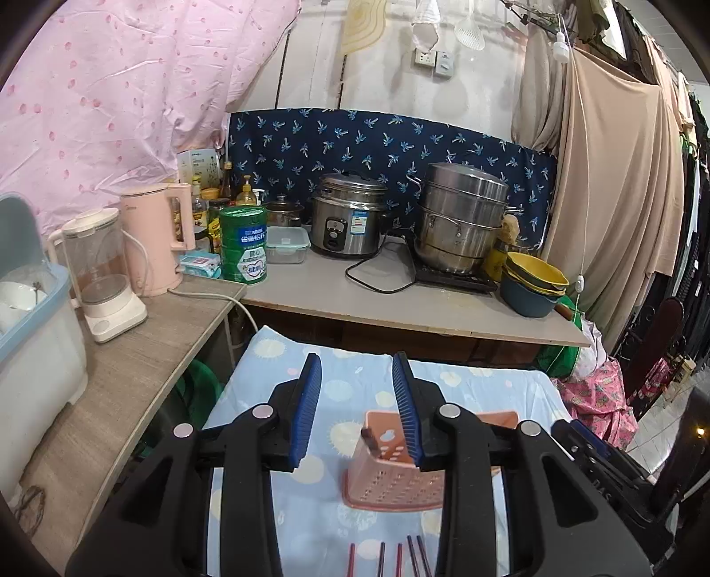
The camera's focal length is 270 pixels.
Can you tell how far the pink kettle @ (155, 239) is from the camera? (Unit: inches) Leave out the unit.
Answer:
18.4
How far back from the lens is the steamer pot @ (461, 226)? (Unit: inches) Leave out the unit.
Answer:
28.5
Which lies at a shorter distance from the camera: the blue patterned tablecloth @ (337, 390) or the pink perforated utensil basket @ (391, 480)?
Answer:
pink perforated utensil basket
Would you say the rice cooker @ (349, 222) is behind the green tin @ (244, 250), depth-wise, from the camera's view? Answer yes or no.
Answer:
yes
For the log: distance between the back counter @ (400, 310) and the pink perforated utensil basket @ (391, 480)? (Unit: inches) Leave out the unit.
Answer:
18.9
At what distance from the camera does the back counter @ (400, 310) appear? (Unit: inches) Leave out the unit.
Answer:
26.4
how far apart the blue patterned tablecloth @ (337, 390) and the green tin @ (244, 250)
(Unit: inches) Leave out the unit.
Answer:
15.8
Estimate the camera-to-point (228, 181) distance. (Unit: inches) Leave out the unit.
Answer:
36.2
